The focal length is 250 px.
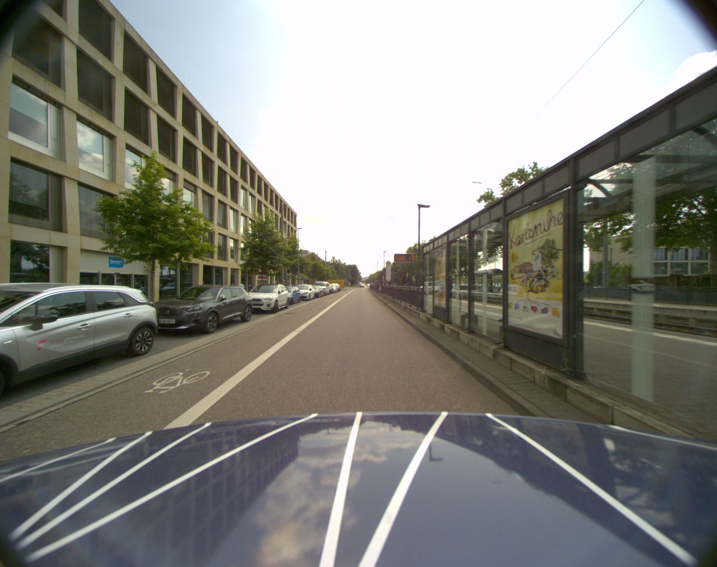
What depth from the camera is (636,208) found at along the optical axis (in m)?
2.19

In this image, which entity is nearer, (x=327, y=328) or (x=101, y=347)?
(x=101, y=347)

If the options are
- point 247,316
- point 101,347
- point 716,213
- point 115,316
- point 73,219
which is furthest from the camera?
point 716,213

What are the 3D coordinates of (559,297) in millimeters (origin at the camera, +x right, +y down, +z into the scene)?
(2410, 132, 3043)

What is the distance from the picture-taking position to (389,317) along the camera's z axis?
12264mm

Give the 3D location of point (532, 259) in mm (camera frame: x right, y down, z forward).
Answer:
(2399, -373, 3506)

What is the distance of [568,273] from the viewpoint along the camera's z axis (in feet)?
9.52

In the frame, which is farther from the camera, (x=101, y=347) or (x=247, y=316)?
(x=247, y=316)

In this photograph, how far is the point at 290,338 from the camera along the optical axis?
8.04m

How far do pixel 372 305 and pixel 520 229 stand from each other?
14.5m

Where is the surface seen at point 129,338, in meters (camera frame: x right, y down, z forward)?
(-4.89, 1.10, 5.34)

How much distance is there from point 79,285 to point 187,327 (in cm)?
1234

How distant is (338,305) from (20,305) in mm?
16245

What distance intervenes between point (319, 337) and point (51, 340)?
5.45 meters

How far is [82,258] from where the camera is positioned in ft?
47.1

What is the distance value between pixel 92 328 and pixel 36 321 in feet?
3.43

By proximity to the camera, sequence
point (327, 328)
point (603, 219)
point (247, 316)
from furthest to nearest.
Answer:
point (247, 316)
point (327, 328)
point (603, 219)

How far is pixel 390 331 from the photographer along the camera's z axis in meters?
8.66

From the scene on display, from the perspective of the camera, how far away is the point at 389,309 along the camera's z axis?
15.3 metres

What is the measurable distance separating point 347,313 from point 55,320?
34.6 feet

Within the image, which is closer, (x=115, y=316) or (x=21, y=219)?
(x=115, y=316)

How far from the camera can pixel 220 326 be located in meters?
10.1

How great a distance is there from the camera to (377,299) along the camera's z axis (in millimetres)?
25284
